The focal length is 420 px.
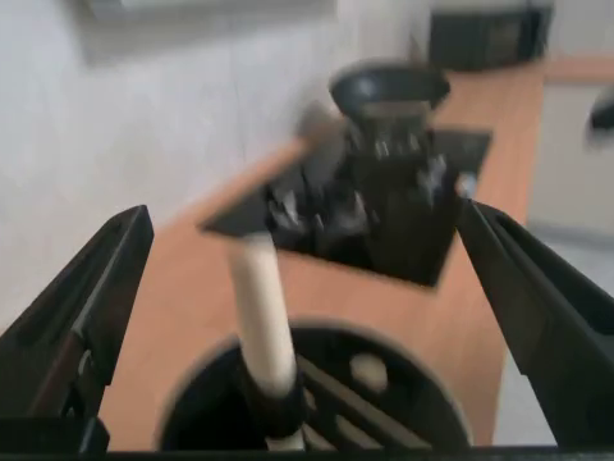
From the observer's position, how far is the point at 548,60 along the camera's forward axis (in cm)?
159.6

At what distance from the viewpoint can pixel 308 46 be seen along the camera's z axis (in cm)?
108.9

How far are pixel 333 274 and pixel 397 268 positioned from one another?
97 mm

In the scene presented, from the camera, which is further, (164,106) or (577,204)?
(577,204)

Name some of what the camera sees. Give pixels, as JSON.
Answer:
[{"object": "white ribbed utensil holder", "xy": [317, 397]}, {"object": "cream-handled utensil", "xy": [260, 314]}]

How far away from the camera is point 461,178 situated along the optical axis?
34.84 inches

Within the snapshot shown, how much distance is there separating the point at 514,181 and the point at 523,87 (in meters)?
0.72

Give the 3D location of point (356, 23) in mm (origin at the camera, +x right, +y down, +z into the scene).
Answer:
(152, -652, 1324)

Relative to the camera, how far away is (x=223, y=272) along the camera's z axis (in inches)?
24.63

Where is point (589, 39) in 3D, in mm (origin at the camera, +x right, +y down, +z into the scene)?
(989, -673, 1522)

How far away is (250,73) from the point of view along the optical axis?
873 millimetres

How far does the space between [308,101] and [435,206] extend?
1.761 ft

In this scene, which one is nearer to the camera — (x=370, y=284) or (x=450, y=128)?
(x=370, y=284)

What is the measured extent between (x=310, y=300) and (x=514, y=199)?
479 mm

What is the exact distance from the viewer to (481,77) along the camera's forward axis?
5.113ft

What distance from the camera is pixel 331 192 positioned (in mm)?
846

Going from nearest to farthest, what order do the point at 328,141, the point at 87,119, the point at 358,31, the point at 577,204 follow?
the point at 87,119 < the point at 328,141 < the point at 358,31 < the point at 577,204

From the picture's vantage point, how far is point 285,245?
2.242ft
